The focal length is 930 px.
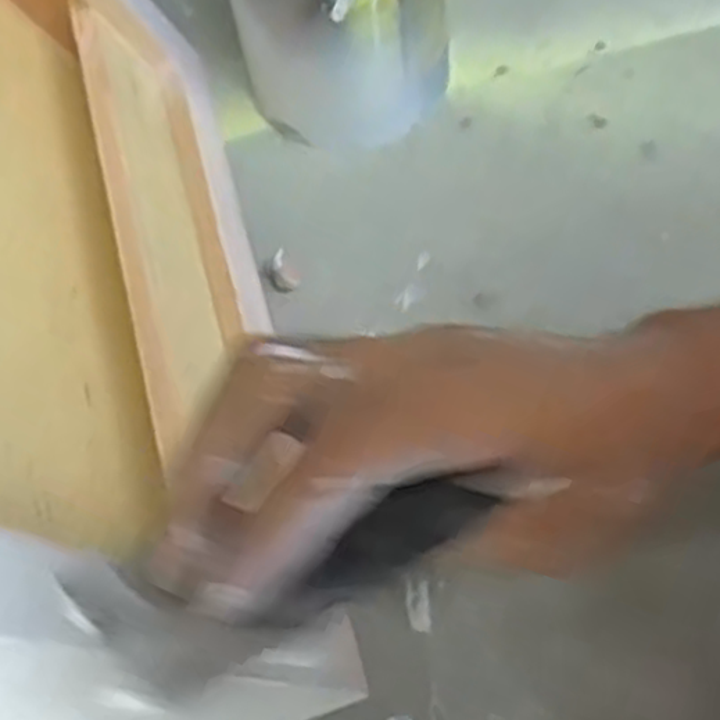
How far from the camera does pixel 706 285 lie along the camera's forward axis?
700 mm

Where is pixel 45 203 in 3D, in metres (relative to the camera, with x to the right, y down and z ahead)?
(-0.193, -0.090, 0.625)

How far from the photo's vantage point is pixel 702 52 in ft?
2.642

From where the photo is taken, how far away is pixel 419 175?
747 millimetres

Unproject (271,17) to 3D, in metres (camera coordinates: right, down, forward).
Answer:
(-0.062, -0.244, 0.760)

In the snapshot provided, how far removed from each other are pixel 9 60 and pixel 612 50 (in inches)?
18.29

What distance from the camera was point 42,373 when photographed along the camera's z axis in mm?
531

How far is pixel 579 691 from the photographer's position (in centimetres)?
54.2

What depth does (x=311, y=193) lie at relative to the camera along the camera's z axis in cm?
75.0

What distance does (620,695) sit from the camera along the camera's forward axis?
541 mm

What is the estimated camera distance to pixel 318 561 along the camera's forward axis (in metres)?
0.186

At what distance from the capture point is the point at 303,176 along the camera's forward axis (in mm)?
763

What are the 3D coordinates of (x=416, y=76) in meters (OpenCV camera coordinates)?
(0.046, -0.204, 0.753)
